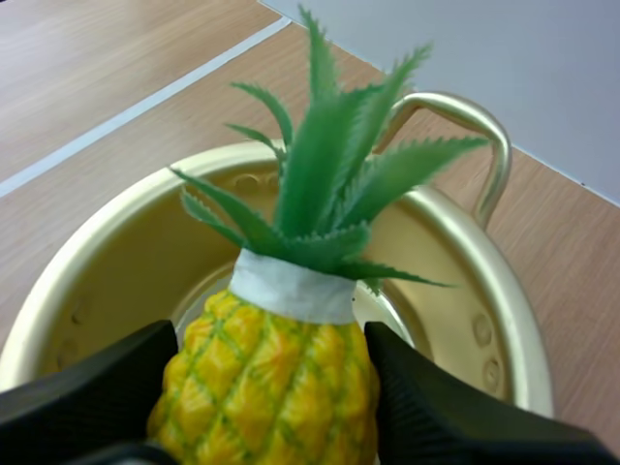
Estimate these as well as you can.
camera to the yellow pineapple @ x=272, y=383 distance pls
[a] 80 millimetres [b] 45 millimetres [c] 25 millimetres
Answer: a
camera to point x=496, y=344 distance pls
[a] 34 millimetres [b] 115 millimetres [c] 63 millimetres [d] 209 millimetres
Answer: b
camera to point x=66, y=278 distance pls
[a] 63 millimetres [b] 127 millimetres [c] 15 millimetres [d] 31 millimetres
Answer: b
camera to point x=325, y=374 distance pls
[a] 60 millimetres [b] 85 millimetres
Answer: b
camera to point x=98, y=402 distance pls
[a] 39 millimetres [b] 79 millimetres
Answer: b
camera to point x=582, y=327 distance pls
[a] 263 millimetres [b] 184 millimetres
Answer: b
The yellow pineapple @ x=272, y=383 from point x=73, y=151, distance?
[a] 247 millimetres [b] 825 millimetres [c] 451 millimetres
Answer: a
